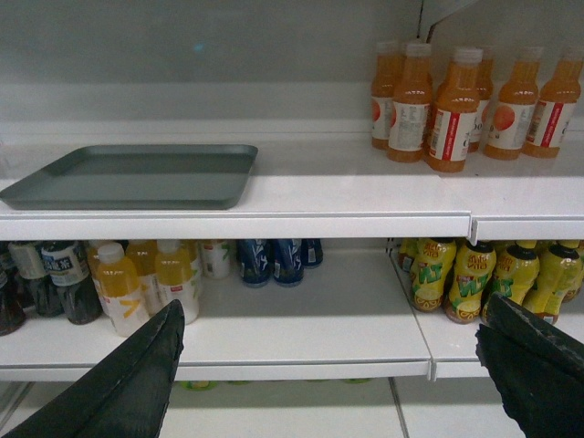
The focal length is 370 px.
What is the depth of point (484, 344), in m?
0.10
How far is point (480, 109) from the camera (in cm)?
64.7
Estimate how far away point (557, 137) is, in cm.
68.5
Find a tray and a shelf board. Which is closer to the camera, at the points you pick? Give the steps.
Tray: at (203, 178), depth ≈ 60.3 cm
Shelf board: at (338, 326), depth ≈ 72.5 cm
Compare the depths: 60.3 < 72.5
Answer: tray
